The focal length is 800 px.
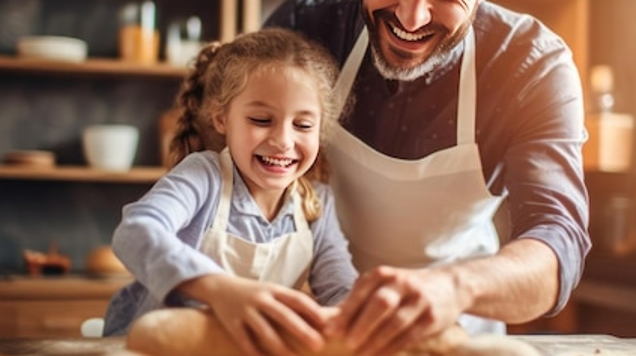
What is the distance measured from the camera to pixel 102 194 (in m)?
3.00

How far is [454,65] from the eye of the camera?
149cm

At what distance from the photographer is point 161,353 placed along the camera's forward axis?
87cm

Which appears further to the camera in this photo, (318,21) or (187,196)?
(318,21)

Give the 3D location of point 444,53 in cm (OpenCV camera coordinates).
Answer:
(23, -22, 143)

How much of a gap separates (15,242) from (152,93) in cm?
74

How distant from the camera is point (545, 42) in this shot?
1.46 meters

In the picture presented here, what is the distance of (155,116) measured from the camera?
9.94 ft

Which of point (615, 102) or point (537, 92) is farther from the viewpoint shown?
point (615, 102)

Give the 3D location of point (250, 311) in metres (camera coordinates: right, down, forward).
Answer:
(-0.07, 0.14, 0.87)

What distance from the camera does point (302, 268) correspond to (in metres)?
1.34

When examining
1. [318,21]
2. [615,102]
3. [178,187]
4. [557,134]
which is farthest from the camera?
[615,102]

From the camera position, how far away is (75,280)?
254cm

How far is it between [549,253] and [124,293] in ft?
2.25

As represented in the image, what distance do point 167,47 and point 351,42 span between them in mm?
1421

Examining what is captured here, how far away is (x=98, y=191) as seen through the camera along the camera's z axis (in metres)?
3.00

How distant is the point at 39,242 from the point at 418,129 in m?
1.92

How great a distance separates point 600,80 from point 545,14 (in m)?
0.60

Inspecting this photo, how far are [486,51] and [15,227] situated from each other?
6.83ft

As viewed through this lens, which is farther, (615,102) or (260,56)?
(615,102)

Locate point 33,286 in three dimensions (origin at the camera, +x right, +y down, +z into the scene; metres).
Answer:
(-0.87, 0.33, 2.47)

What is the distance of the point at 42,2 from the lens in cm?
296

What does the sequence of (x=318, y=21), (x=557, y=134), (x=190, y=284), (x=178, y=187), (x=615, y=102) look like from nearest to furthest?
1. (x=190, y=284)
2. (x=178, y=187)
3. (x=557, y=134)
4. (x=318, y=21)
5. (x=615, y=102)
